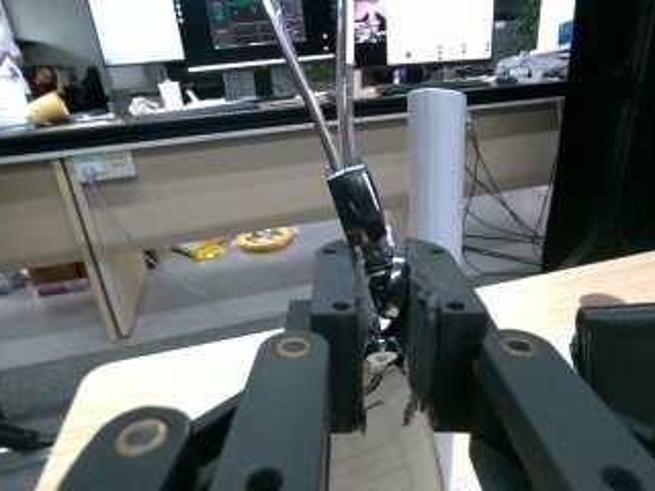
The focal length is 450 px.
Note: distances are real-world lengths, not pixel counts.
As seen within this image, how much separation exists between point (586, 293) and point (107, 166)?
136.6 centimetres

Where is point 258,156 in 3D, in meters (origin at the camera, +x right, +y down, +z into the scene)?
(-0.230, -0.301, 1.514)

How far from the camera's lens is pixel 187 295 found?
1.917 metres

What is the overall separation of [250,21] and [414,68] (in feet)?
2.511

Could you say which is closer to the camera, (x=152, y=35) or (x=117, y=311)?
(x=117, y=311)

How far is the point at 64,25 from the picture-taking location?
10.476 ft

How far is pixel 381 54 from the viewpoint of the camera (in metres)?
1.981

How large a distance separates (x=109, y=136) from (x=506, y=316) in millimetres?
1210

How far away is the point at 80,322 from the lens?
1.767 meters

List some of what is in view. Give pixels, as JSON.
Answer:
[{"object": "dark glossy handle", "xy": [357, 199]}]

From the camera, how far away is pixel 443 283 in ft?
0.275

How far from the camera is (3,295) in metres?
2.010

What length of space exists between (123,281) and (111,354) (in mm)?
289

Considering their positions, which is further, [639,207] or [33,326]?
[33,326]

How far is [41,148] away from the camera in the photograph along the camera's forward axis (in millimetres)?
1244

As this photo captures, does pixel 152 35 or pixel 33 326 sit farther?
pixel 152 35

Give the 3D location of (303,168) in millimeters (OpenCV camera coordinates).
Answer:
(-81, -270, 1569)

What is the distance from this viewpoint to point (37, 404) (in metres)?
1.357
